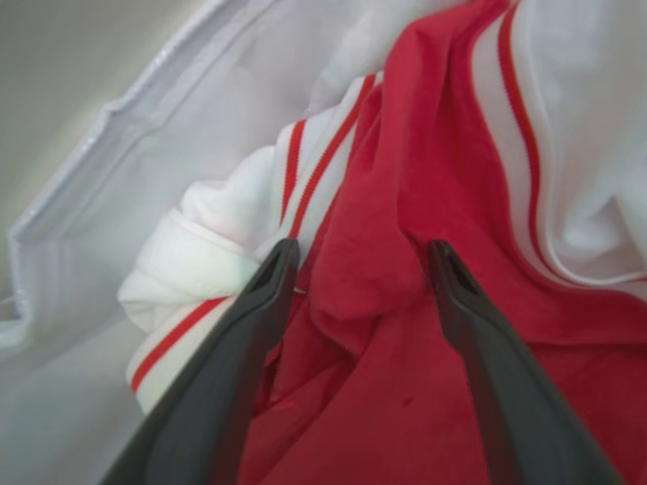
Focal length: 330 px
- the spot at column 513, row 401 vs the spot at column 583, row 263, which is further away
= spot at column 583, row 263
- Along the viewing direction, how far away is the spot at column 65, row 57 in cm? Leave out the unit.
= 19.9
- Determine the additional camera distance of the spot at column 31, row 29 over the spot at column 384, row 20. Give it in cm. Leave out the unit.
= 9.4
